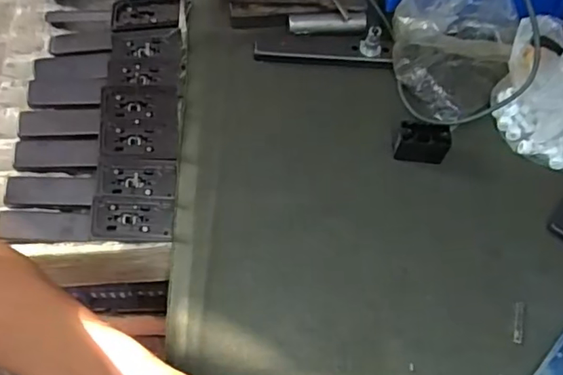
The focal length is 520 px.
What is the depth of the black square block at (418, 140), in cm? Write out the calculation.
Opposite edges: (393, 143), (451, 143)
Physical size ≈ 6.0 cm
Size in the image = 451 − 393 = 58 px
Distance from the camera = focal length × physical size ÷ size in the image = 520 × 6.0 ÷ 58 = 53.8 cm
